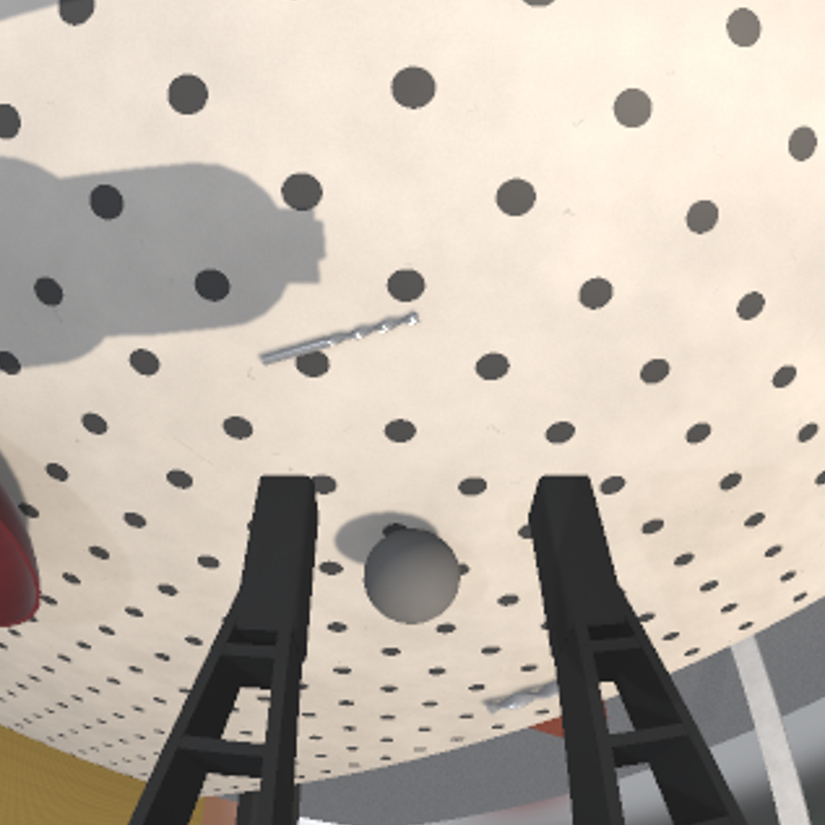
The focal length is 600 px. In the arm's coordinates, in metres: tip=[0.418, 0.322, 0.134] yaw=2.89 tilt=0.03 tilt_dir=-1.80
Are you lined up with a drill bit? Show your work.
Drill bit: at (334, 339)
Going straight down, the gripper lands at: (411, 241)
Gap right in the picture ≈ -0.025 m
Gap up in the picture ≈ -0.034 m
Picture right, in the arm's axes = (cos(yaw), sin(yaw)) = (cos(2.89), sin(2.89)) = (-0.969, 0.249)
Picture up, in the arm's axes = (-sin(yaw), cos(yaw)) = (-0.249, -0.969)
Move = gap right × picture right + gap up × picture up = -0.025 × (-0.969, 0.249) + (-0.034) × (-0.249, -0.969) = (0.033, 0.027) m
New position = tip + move = (0.418, 0.322) + (0.033, 0.027) = (0.451, 0.349) m
Length of the move = √(0.033² + 0.027²) = 0.043 m
Lined up (within 0.02 m)? 0.043 ≥ 0.02, so no
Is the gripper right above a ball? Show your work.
Ball: at (412, 576)
Going straight down, the gripper lands at: (411, 241)
Gap right in the picture ≈ 0.002 m
Gap up in the picture ≈ -0.130 m
Picture right, in the arm's axes = (cos(yaw), sin(yaw)) = (cos(2.89), sin(2.89)) = (-0.969, 0.249)
Picture up, in the arm's axes = (-sin(yaw), cos(yaw)) = (-0.249, -0.969)
Move = gap right × picture right + gap up × picture up = 0.002 × (-0.969, 0.249) + (-0.130) × (-0.249, -0.969) = (0.030, 0.126) m
New position = tip + move = (0.418, 0.322) + (0.030, 0.126) = (0.448, 0.448) m
Length of the move = √(0.030² + 0.126²) = 0.130 m
Lined up (within 0.02 m)? 0.130 ≥ 0.02, so no
